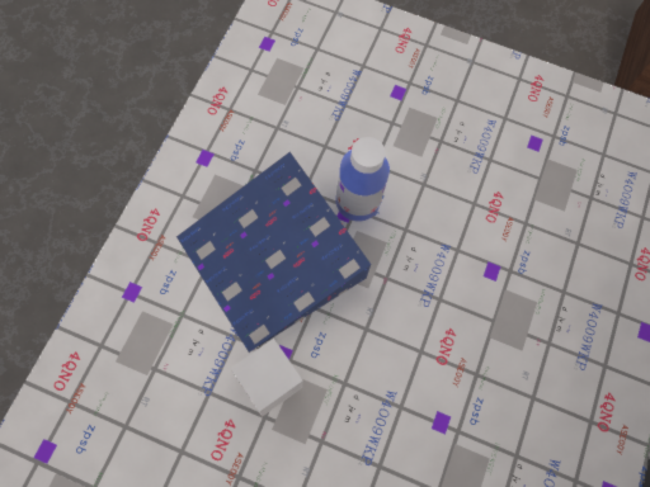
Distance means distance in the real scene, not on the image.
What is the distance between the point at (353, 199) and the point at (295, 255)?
about 78 mm

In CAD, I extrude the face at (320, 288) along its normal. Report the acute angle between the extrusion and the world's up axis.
about 18 deg

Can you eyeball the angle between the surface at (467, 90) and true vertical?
about 90 deg

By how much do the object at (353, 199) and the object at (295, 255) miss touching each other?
about 18 mm

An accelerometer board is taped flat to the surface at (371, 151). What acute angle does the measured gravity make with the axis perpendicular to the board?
about 0 deg

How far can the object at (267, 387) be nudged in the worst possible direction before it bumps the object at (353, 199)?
about 153 mm

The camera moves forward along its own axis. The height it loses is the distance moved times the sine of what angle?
about 69 deg

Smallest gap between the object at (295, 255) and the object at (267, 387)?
about 10 mm

